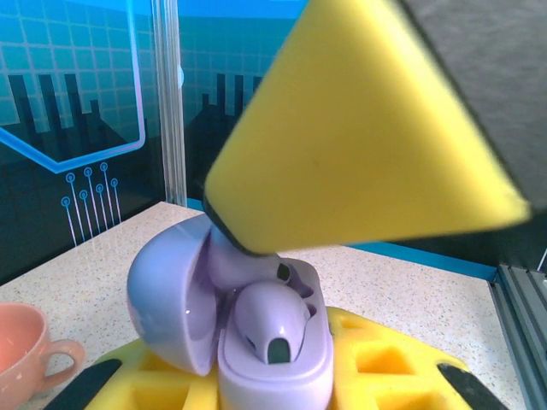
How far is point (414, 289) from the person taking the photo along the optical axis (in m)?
0.545

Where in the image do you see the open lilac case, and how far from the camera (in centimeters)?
(273, 380), 4.8 centimeters

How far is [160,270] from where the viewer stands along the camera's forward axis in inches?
2.09

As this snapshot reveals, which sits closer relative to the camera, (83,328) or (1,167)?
(83,328)

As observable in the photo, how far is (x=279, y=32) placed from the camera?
63.2 cm

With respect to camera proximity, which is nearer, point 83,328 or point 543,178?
point 543,178

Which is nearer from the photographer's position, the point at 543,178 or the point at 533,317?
the point at 543,178

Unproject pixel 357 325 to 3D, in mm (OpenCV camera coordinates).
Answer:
(18, 26, 72)

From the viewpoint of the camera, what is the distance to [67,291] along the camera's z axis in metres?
0.494

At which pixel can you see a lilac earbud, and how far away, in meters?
(269, 320), 0.053 meters

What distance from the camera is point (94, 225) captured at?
65.0 cm

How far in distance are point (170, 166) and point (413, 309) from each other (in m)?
0.609

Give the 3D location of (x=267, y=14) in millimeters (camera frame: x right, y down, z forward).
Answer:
(-12, -361, 628)

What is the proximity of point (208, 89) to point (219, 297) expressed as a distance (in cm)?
73.0

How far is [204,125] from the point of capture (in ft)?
2.509

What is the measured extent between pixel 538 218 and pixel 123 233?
76.7cm

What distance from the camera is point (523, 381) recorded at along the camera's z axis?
1.295 ft

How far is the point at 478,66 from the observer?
0.110 ft

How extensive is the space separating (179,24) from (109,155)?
31.3 cm
